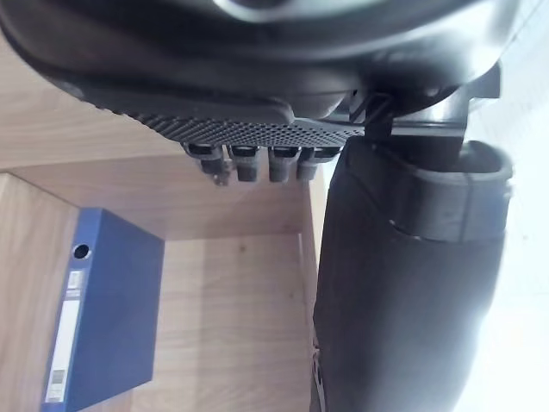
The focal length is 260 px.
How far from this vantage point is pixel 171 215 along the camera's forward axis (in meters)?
0.49

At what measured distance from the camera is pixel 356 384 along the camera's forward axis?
64 millimetres

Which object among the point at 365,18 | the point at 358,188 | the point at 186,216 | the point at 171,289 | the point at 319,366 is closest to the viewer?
the point at 365,18

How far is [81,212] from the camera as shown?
43.2 centimetres

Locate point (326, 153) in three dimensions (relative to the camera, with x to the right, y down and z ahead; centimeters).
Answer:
(2.7, -2.7, 13.6)

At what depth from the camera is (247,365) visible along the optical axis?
0.54 m

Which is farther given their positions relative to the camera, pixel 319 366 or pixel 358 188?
pixel 319 366

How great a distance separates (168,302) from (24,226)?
32.4cm

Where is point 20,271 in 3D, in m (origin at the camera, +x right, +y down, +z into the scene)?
(-0.320, 0.082, 0.333)

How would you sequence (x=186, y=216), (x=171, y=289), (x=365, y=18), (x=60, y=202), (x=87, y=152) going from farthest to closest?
(x=171, y=289), (x=186, y=216), (x=60, y=202), (x=87, y=152), (x=365, y=18)

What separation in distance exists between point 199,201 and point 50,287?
234 mm

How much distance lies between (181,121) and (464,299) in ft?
0.25

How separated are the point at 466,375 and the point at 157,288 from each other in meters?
0.61

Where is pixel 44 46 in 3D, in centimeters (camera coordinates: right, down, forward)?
(-3.7, -2.5, 4.3)

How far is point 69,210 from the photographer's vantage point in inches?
16.31

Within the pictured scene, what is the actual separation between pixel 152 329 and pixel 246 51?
2.038 feet

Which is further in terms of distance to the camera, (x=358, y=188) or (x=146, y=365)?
(x=146, y=365)

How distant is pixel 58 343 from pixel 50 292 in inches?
2.85

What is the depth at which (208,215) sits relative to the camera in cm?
49.8

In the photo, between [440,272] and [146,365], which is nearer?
[440,272]

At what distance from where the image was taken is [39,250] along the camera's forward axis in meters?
0.36

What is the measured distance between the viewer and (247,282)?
592 millimetres

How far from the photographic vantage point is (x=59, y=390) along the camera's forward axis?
1.118ft
